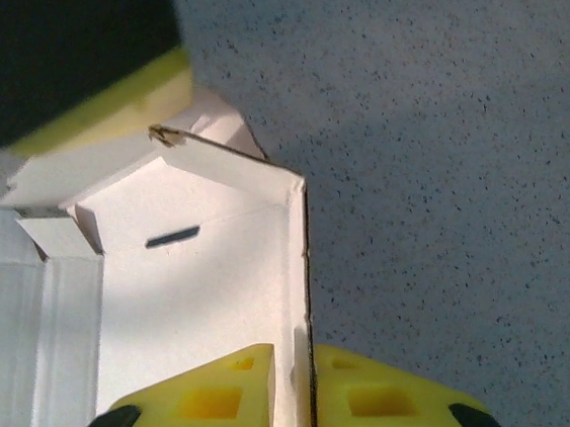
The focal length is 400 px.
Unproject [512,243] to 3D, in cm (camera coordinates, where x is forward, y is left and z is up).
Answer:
(28.6, -16.6, -2.2)

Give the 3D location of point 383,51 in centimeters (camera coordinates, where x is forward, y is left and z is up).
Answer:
(28.0, -7.0, 11.5)

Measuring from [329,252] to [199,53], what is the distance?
14.3cm

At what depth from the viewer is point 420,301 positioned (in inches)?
10.01

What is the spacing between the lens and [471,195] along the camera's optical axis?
0.282 meters

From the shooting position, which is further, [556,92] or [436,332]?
[556,92]

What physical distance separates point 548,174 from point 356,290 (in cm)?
19.4

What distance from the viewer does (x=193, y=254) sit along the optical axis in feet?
0.451

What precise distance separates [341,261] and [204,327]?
13.0 centimetres

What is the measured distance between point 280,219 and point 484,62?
0.281 metres

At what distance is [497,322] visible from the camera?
0.887 feet

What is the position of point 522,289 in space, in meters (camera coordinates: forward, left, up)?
(0.282, -0.171, -0.055)

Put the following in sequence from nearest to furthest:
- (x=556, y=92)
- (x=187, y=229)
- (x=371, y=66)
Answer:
(x=187, y=229)
(x=371, y=66)
(x=556, y=92)

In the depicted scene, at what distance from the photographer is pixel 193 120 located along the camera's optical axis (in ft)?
0.390

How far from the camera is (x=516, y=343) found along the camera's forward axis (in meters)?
0.272

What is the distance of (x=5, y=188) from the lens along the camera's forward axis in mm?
194

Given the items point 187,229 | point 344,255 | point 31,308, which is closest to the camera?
point 187,229

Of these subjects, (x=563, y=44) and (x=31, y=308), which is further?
(x=563, y=44)

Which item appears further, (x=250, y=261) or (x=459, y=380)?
(x=459, y=380)

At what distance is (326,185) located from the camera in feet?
0.813

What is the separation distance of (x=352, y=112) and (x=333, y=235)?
3.30 inches

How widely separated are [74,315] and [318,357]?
15.2cm

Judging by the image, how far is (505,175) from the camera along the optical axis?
0.296 m
